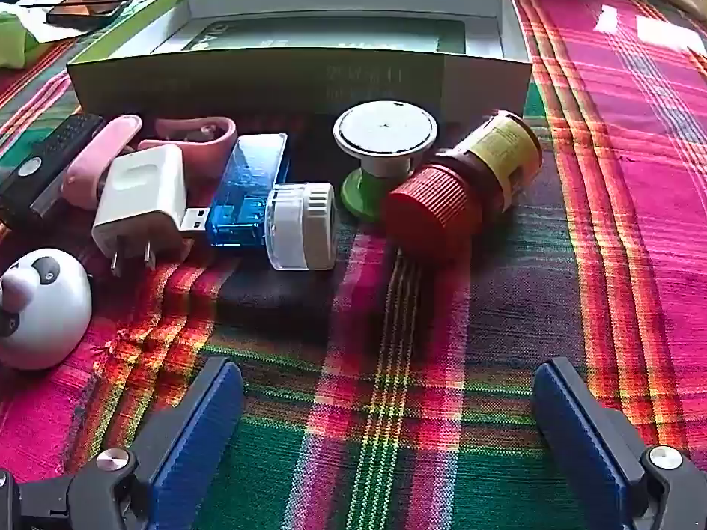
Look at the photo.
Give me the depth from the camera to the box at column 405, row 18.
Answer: Approx. 291 mm
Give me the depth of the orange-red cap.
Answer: Approx. 129 mm
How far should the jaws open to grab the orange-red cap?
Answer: Approx. 28 mm
